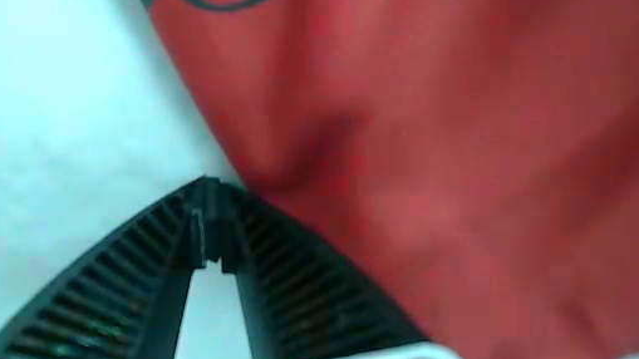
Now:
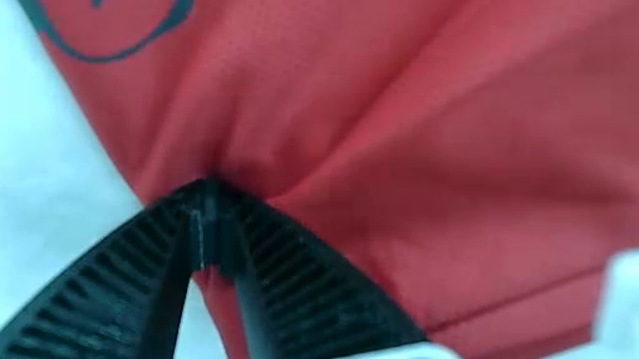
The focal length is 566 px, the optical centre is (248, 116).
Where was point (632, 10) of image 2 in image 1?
out of view
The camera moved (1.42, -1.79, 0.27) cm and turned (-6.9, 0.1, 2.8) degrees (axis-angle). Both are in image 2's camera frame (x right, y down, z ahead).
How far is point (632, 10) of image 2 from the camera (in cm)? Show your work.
Match in image 1: out of view, so can't triangulate
Depth ≈ 11.3 cm
